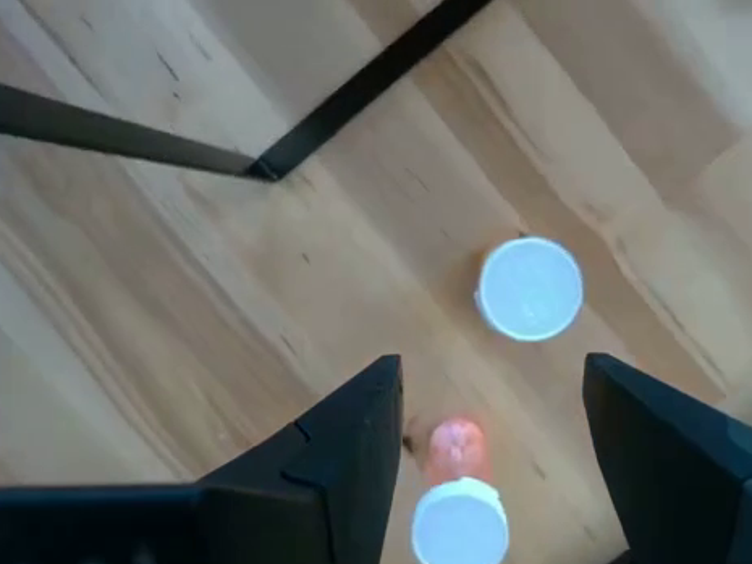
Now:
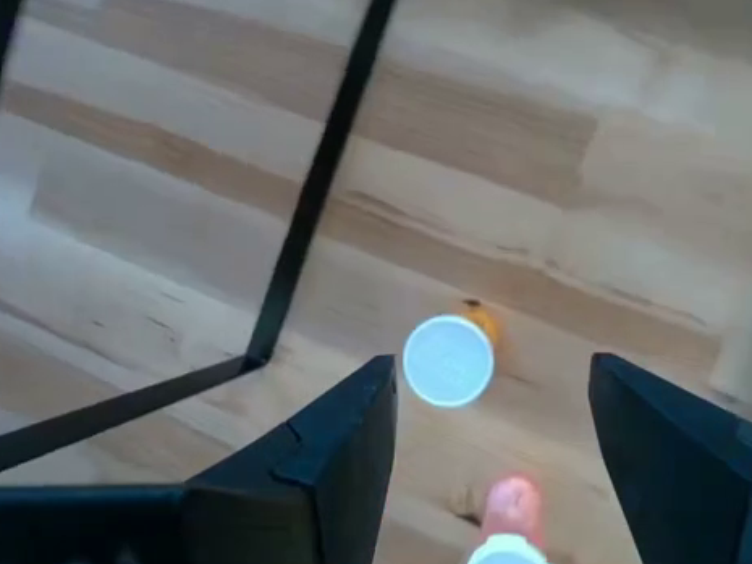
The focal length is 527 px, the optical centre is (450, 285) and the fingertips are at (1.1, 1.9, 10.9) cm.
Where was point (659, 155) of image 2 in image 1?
out of view
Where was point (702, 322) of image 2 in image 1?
[716, 369]
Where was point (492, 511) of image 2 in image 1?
[436, 449]
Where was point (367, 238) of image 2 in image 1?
[458, 113]
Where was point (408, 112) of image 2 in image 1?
[573, 6]
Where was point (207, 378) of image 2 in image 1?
[199, 157]
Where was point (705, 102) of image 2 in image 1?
out of view
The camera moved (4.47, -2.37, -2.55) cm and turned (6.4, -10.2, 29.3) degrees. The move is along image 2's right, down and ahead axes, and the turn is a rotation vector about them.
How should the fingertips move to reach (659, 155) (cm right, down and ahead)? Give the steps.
In image 1: out of view, so can't triangulate
Depth ~ 20.0 cm
Right of the camera = (x - centre x) * depth / focal length = (659 - 450) * 20.0 / 527 = 7.9 cm
Down from the camera = (y - centre y) * depth / focal length = (155 - 285) * 20.0 / 527 = -4.9 cm
Offset = (right, down, depth) - fingertips = (7.9, -4.9, 20.0) - (1.1, 1.9, 10.9) = (6.8, -6.8, 9.1) cm
Between the fingers? no
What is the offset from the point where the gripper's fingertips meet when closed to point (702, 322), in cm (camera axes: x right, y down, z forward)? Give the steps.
In image 1: (716, 369)
Lens distortion: small
Corrected for the turn = (716, 369) rotated by (-6.4, 10.2, -29.3) degrees = (871, 255)
Parallax in x = 871 - 702 = 169 px
Pixels from centre = 871 - 450 = 421 px
Depth = (focal length * move right - pixels from centre * move ahead) / parallax = (527 * 4.47 - 421 * (-2.55)) / 169 = (2355.69 - (-1073.55)) / 169 = 3429.24 / 169 = 20.3 cm
Right of the camera = (x - centre x) * depth / focal length = (702 - 450) * 20.3 / 527 = 9.7 cm
Down from the camera = (y - centre y) * depth / focal length = (322 - 285) * 20.3 / 527 = 1.4 cm
Offset = (right, down, depth) - fingertips = (9.7, 1.4, 20.3) - (1.1, 1.9, 10.9) = (8.6, -0.5, 9.4) cm
Between the fingers? no
